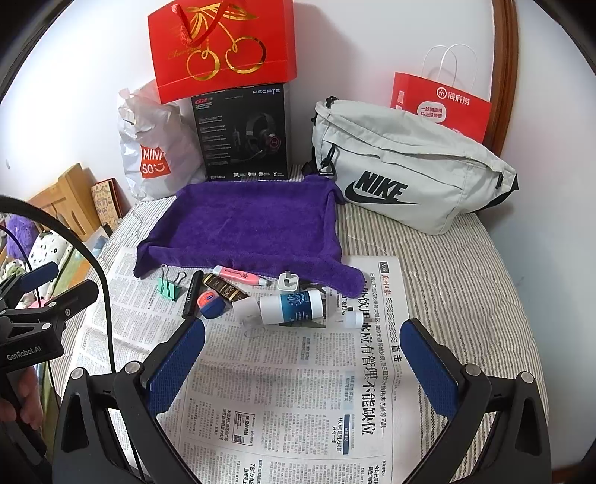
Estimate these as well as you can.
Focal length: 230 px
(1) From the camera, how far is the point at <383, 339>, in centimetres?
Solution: 26.3
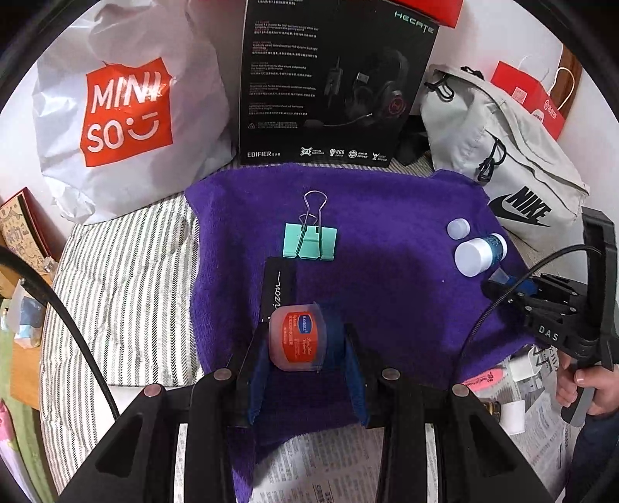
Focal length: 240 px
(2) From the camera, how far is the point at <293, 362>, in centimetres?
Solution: 10.4
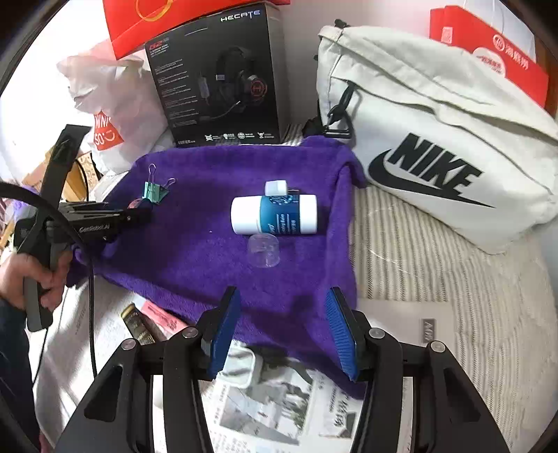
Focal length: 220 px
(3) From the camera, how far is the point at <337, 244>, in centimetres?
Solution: 15.9
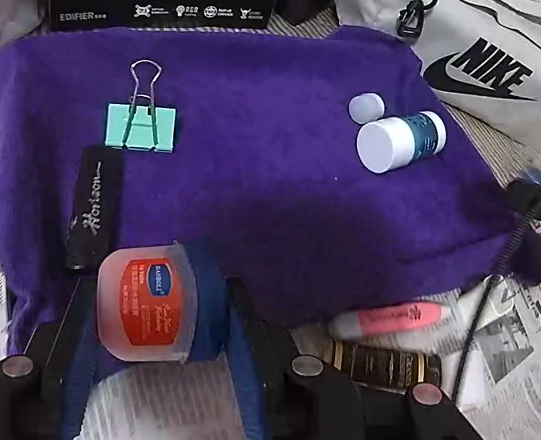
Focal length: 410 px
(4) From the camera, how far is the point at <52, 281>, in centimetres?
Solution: 15.4
